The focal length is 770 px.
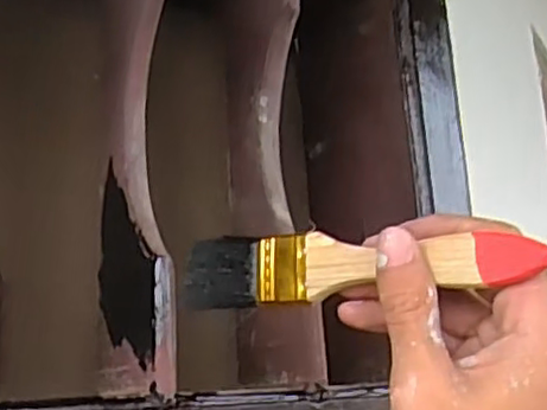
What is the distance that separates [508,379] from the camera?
27.1 centimetres

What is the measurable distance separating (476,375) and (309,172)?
373mm

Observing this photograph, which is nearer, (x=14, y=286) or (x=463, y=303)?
(x=463, y=303)

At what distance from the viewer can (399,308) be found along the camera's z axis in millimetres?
290

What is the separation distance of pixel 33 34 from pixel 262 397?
0.986 ft

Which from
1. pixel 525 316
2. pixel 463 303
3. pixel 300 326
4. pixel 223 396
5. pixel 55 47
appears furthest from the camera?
pixel 55 47

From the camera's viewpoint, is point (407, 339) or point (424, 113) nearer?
point (407, 339)

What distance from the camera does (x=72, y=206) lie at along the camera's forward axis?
0.493 metres

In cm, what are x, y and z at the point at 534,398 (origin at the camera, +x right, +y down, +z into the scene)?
(9.1, 6.7, 26.9)

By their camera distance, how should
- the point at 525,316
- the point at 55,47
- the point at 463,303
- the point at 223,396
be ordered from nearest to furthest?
the point at 525,316, the point at 463,303, the point at 223,396, the point at 55,47

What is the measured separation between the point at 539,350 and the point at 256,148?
0.279 metres

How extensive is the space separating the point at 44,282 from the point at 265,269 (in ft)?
0.651

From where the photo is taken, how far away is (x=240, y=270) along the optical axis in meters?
0.354

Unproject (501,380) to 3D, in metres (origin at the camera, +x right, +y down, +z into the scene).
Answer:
(0.080, 0.062, 0.272)

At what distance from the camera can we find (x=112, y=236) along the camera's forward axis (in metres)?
0.462

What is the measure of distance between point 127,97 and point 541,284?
270mm

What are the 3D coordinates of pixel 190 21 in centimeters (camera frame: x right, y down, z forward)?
(-7.0, -15.4, 64.7)

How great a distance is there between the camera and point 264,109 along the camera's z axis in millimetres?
515

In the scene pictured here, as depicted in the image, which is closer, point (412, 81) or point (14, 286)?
point (14, 286)

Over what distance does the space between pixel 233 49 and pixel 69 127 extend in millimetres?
129

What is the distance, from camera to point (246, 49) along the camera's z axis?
531mm

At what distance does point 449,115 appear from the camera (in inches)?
22.42

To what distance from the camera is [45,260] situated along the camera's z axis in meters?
0.486
